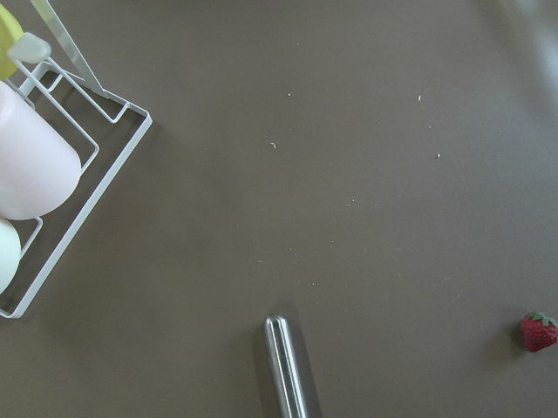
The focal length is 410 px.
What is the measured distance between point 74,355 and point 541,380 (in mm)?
426

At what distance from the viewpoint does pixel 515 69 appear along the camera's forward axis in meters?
0.475

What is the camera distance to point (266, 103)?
1.442 ft

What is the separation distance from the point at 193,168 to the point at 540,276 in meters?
0.366

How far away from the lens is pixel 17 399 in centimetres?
34.2

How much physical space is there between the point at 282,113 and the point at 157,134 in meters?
0.134

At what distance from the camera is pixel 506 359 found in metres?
0.379

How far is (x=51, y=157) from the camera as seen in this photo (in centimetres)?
28.5

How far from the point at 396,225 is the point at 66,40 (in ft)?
1.149

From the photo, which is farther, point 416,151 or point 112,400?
point 416,151

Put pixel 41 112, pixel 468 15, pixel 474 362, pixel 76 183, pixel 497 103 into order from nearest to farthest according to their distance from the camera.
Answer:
pixel 76 183, pixel 474 362, pixel 41 112, pixel 497 103, pixel 468 15

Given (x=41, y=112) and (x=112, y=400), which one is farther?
(x=41, y=112)

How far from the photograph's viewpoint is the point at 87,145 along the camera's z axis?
1.333 ft

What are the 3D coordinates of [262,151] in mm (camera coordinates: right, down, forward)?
(-17, -62, 422)

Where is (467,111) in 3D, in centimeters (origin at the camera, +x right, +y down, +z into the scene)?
(21.1, -11.3, 45.4)

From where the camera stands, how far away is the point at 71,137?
40.9 cm

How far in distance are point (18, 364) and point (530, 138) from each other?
55.9cm

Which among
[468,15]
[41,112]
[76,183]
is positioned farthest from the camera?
[468,15]

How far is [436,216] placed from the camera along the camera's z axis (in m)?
0.416

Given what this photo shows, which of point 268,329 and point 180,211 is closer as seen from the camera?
point 268,329

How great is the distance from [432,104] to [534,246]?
0.184 metres

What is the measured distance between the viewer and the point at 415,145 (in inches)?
17.22

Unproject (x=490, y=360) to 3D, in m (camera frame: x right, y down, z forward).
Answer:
(0.197, 0.140, 0.378)
